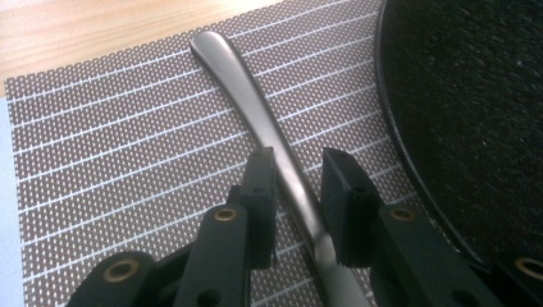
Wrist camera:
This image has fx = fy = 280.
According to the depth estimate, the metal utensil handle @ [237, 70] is 12.4 centimetres from the camera.
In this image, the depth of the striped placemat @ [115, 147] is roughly 11.5 centimetres.
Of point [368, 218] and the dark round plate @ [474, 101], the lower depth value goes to point [368, 218].
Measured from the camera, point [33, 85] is 12.4 centimetres away.
